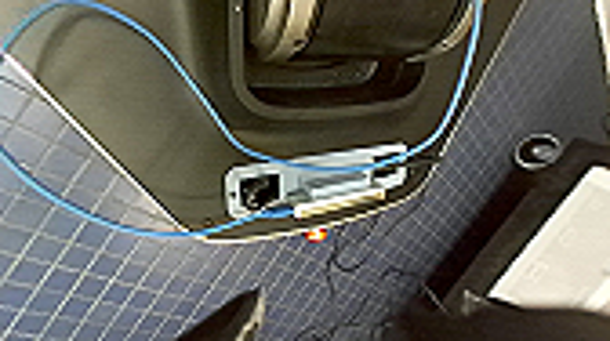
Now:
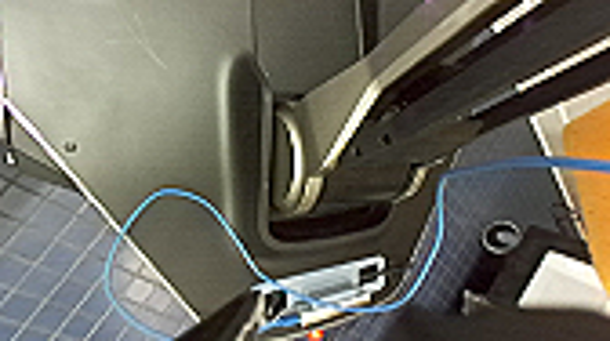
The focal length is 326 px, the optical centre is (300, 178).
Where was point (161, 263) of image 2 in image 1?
[90, 121]
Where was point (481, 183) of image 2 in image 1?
[523, 88]
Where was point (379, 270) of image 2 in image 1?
[399, 160]
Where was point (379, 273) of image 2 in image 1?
[399, 165]
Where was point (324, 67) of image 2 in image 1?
out of view
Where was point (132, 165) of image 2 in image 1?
out of view
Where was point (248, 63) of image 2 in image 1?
out of view
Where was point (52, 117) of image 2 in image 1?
out of view
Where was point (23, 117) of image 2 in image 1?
out of view
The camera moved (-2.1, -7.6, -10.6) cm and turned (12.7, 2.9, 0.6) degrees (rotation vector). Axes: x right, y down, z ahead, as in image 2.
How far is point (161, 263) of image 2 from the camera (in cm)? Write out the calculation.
In image 1: (90, 121)
Lens distortion: small
Corrected for the turn = (90, 121) rotated by (-12.7, -2.9, -0.6) degrees = (69, 195)
Shift in x = 69 - 161 = -92 px
Pixels from centre = 69 - 300 = -231 px
Depth = (focal length × move right - pixels from centre × move ahead) / shift = (326 × (-2.1) - (-231) × (-10.6)) / (-92) = (-684.6 - 2448.6) / (-92) = -3133.2 / (-92) = 34.1 cm
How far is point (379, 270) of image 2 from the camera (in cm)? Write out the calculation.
In image 1: (399, 160)
Lens distortion: small
Corrected for the turn = (399, 160) rotated by (-12.7, -2.9, -0.6) degrees = (382, 232)
Shift in y = 232 - 270 = -38 px
Pixels from centre = 232 - 178 = 54 px
Depth = (focal length × move down - pixels from centre × move ahead) / shift = (326 × (-7.6) - 54 × (-10.6)) / (-38) = (-2477.6 - (-572.4)) / (-38) = -1905.2 / (-38) = 50.1 cm
